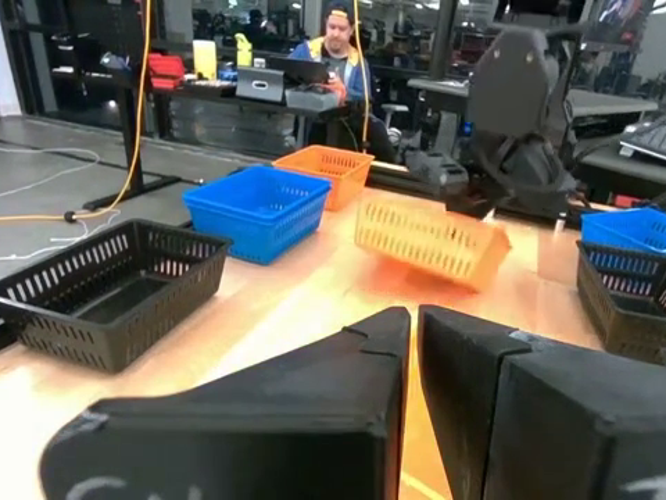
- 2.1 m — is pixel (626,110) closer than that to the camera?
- yes
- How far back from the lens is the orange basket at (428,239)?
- 451 mm
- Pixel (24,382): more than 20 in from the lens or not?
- no
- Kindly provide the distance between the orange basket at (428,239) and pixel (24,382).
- 353 mm
